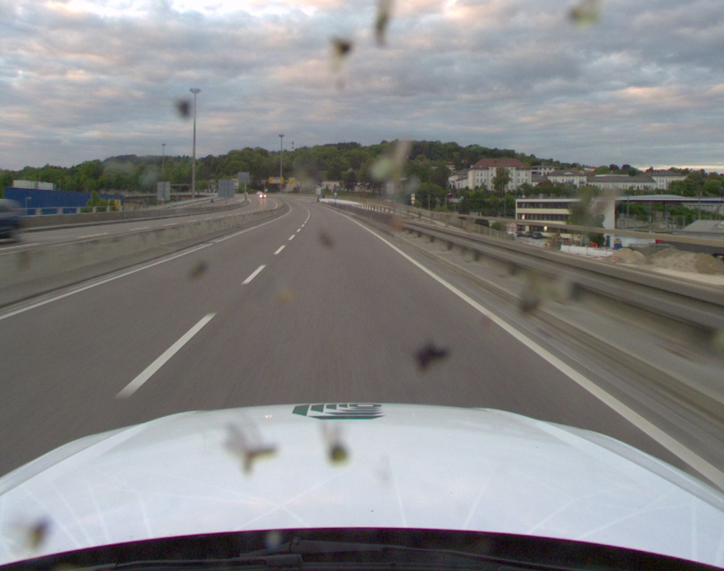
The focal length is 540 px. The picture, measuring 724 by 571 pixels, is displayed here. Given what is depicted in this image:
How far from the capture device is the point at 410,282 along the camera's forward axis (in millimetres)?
10273

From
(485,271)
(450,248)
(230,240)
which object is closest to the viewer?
(485,271)

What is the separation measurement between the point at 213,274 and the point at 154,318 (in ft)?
14.8

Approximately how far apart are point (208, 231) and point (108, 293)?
1586 cm

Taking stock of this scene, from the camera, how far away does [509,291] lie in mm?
8225

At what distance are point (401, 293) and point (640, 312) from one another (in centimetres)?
381

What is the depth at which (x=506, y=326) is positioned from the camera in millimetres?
6700

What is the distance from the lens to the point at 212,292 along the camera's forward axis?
943 cm

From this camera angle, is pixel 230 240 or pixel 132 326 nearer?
pixel 132 326

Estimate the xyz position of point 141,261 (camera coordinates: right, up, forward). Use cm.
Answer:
(-577, 62, 1402)

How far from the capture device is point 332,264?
1362 centimetres

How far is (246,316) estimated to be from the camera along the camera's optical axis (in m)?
7.35

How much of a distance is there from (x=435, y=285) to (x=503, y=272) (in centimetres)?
129

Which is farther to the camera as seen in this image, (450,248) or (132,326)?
(450,248)

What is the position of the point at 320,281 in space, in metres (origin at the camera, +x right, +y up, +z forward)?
(-0.80, 0.10, 10.47)

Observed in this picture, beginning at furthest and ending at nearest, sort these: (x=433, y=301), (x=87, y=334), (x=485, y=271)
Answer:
(x=485, y=271), (x=433, y=301), (x=87, y=334)

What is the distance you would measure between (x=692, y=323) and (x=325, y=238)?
1807cm

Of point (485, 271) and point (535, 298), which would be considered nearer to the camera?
point (535, 298)

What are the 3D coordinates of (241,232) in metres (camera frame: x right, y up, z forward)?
(-6.19, 2.69, 27.49)

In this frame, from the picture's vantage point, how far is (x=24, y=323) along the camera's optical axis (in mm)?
7039

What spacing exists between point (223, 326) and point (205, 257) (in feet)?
30.3

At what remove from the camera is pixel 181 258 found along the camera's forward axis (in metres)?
15.1

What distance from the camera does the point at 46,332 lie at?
6.50 metres
